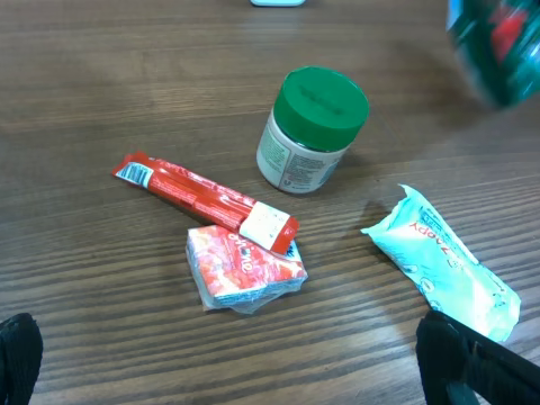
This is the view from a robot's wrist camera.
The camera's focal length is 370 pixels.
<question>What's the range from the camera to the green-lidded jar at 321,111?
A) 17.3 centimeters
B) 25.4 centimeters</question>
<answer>B)</answer>
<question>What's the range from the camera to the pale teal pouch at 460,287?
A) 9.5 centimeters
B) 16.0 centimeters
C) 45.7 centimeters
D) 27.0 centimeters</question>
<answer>D)</answer>
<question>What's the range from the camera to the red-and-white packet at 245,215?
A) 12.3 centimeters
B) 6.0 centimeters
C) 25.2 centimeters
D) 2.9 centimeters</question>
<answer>C)</answer>
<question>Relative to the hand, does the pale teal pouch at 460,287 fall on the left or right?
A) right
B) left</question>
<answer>A)</answer>
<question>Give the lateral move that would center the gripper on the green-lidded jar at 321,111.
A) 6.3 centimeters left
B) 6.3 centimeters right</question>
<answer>B)</answer>
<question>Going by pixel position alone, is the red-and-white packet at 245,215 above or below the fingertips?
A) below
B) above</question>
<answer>B)</answer>
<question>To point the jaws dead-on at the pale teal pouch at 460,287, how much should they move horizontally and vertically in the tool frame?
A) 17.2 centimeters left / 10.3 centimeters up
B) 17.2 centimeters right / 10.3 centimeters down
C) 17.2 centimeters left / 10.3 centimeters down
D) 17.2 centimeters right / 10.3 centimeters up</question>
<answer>B)</answer>
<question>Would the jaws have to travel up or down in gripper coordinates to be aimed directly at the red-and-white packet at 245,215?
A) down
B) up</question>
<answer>A)</answer>
